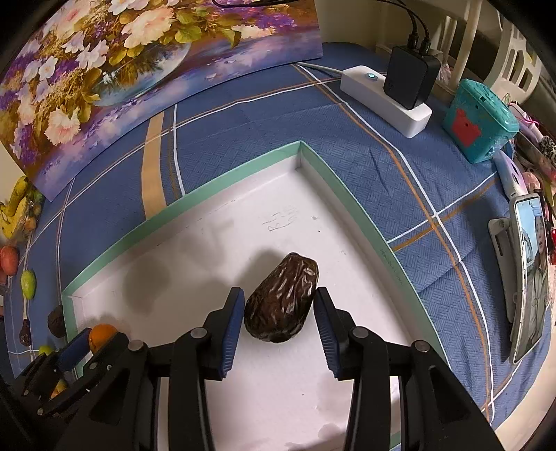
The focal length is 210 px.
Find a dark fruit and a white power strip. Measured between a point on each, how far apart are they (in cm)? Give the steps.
Dark fruit: at (277, 309), depth: about 10.3 cm
White power strip: at (364, 83), depth: about 18.0 cm
Difference in the image plane: about 23.3 cm
Depth difference = 18.0 - 10.3 = 7.7 cm
Distance = sqrt(difference in the image plane^2 + depth difference^2) = sqrt(23.3^2 + 7.7^2) = 24.5 cm
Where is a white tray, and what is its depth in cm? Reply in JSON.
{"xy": [157, 284], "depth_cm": 15.4}
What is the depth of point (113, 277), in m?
0.161
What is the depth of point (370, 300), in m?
0.133
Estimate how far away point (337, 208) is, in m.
0.152
